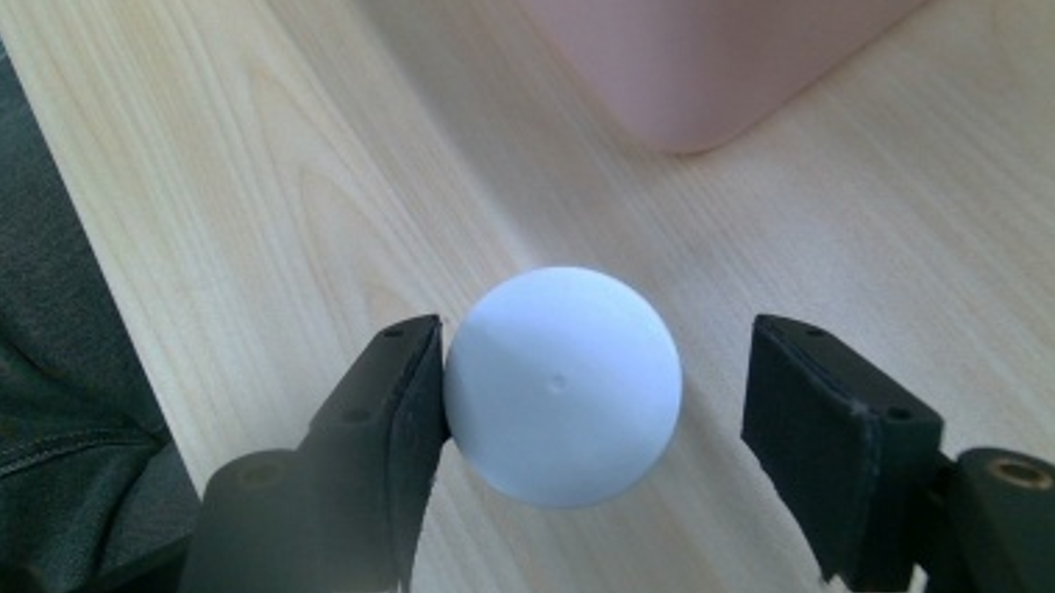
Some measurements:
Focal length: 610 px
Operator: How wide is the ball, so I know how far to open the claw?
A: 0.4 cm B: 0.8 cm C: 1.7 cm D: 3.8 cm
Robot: D
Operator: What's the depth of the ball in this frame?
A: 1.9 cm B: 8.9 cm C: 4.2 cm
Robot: B
